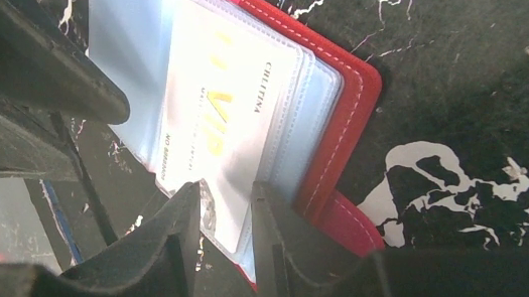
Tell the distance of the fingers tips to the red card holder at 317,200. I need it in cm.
3.1 centimeters
